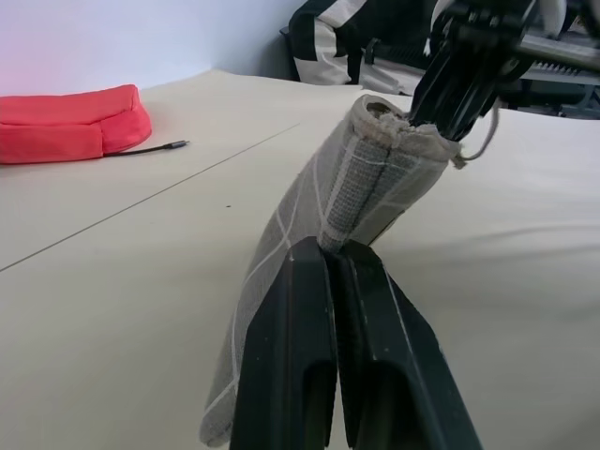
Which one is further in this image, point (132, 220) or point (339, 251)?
point (132, 220)

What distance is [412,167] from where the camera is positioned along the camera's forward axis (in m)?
0.072

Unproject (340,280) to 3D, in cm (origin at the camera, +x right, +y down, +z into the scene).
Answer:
(0.8, 1.1, 7.3)

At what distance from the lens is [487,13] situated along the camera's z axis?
16.0 cm

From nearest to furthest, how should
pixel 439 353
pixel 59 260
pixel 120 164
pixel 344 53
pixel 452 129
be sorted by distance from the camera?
pixel 439 353
pixel 452 129
pixel 59 260
pixel 120 164
pixel 344 53

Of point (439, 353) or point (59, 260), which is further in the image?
point (59, 260)

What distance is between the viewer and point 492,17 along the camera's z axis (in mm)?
160

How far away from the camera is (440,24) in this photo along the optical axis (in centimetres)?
17.7

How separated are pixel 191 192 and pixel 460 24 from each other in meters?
0.259

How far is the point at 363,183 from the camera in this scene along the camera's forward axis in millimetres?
74

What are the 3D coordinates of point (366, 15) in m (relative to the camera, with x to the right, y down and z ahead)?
(0.157, -0.486, 0.847)

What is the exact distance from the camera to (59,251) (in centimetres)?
27.2

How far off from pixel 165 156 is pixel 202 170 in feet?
0.209

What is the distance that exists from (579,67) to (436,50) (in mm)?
62

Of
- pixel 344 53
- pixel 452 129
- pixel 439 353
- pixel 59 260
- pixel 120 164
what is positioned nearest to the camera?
pixel 439 353

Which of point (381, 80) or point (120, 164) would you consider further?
point (381, 80)

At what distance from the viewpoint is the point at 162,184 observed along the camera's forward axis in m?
0.365

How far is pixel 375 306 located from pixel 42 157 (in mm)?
470

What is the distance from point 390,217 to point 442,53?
130 mm

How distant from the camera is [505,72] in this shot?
16.9 centimetres

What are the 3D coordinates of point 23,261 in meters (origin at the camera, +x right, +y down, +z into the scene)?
(-0.195, 0.025, 0.262)

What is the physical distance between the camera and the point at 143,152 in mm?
434

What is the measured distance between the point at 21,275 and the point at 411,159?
0.912 ft
